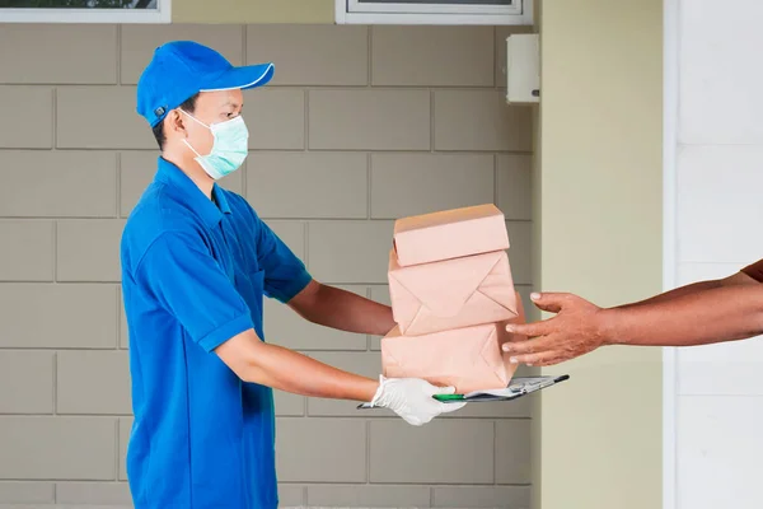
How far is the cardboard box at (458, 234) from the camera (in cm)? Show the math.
Endpoints: (393, 242), (505, 223)
Actual size ≈ 25.5 cm
Size in the image = sqrt((505 - 393)^2 + (242 - 223)^2) = 114 px
Focal length ≈ 1950 px
Depth = focal length * actual size / size in the image = 1950 * 25.5 / 114 = 436.2 cm
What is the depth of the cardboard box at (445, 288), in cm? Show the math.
Endpoints: (390, 293), (515, 293)
Actual size ≈ 28.3 cm
Size in the image = 515 - 390 = 125 px
Depth = focal length * actual size / size in the image = 1950 * 28.3 / 125 = 441.5 cm
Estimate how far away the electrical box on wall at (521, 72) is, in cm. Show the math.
Endpoints: (523, 33), (523, 103)
Actual size ≈ 20.4 cm
Size in the image = 103 - 33 = 70 px
Depth = focal length * actual size / size in the image = 1950 * 20.4 / 70 = 568.3 cm
